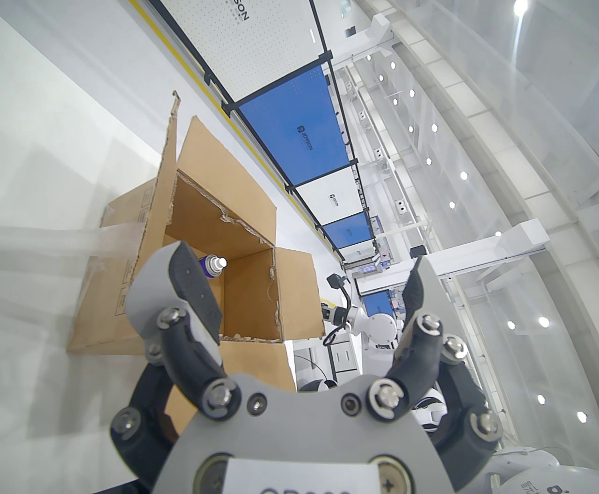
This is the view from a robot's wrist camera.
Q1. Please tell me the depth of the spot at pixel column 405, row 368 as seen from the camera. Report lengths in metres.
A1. Roughly 0.067 m.

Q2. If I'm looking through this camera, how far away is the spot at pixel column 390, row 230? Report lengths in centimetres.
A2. Roughly 624.5 cm.

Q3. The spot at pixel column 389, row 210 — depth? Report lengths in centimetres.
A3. Roughly 628.3 cm.

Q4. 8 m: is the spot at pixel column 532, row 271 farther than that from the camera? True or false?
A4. False.

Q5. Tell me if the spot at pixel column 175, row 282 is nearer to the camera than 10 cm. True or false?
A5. True.

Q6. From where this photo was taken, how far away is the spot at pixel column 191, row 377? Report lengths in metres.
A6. Roughly 0.064 m.

